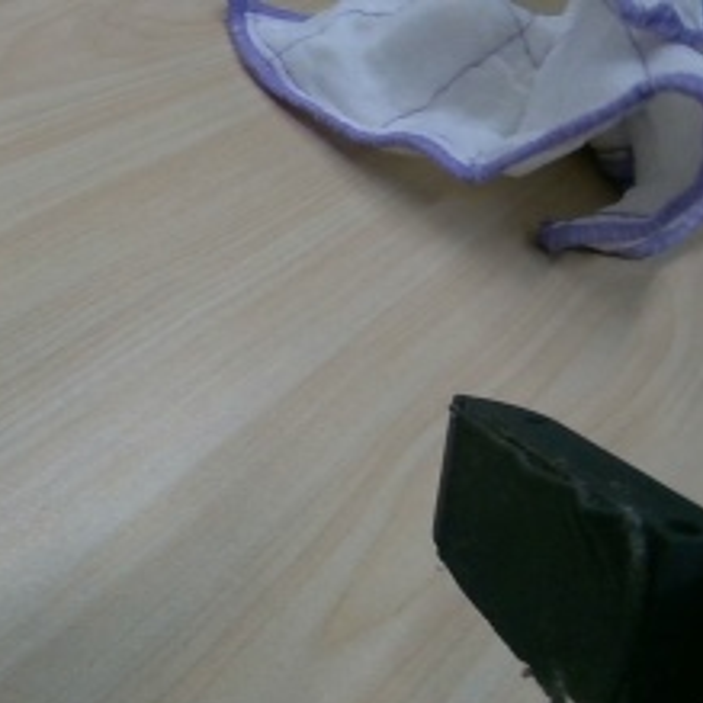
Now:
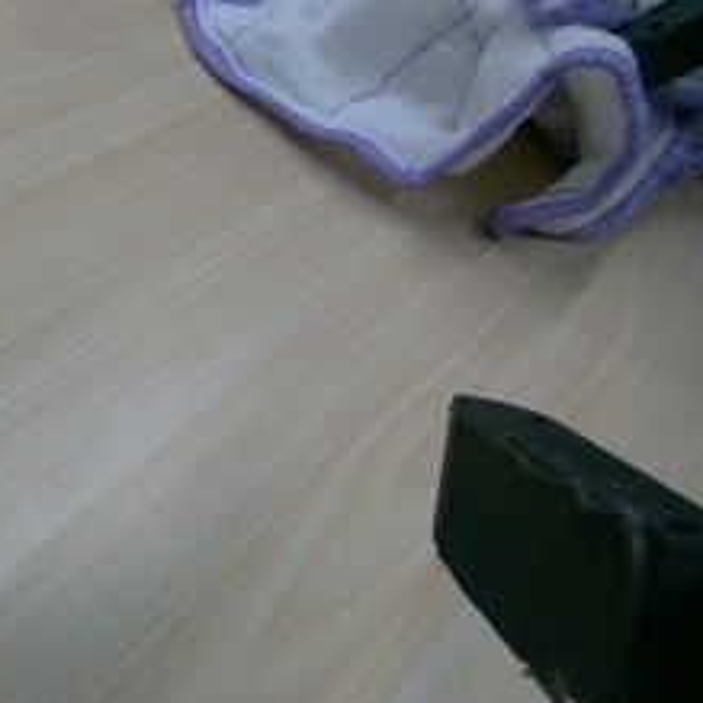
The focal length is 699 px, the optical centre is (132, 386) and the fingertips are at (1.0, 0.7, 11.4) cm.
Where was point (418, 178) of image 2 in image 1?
[479, 172]
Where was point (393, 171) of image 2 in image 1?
[452, 164]
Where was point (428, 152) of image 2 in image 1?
[490, 149]
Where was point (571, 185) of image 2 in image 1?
[629, 208]
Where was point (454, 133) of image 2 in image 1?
[513, 136]
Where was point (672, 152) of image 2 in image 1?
out of view
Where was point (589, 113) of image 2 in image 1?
[646, 133]
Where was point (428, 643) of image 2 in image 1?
[478, 655]
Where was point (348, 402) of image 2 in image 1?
[397, 414]
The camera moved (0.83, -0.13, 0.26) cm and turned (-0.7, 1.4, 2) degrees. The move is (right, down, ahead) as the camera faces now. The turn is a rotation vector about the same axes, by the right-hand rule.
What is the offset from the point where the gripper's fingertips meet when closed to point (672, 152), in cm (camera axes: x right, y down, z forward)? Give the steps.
Match in image 1: out of view, so can't triangulate
Depth: about 22.6 cm
Right of the camera: about 17.7 cm
Down from the camera: about -7.6 cm
From the fingertips = (right, down, depth) - fingertips = (17.7, -7.6, 22.6) - (1.0, 0.7, 11.4) = (16.7, -8.3, 11.2) cm
Would the fingertips close on that exact spot? no
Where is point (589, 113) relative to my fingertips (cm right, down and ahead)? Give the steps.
Match in image 1: (646, 133)
Lens distortion: small
With the camera's turn undone = (646, 133) rotated by (0.7, -1.4, -2) degrees = (613, 110)
Shift in x = 613 - 589 = 24 px
Pixels from centre = 613 - 132 = 481 px
Depth = (focal length * move right - pixels from centre * move ahead) / shift = (699 * 0.83 - 481 * 0.26) / 24 = (580.17 - 125.06) / 24 = 455.11 / 24 = 19.0 cm
Right of the camera: about 12.6 cm
Down from the camera: about -7.5 cm
From the fingertips = (right, down, depth) - fingertips = (12.6, -7.5, 19.0) - (1.0, 0.7, 11.4) = (11.6, -8.2, 7.6) cm
Would the fingertips close on that exact spot? no
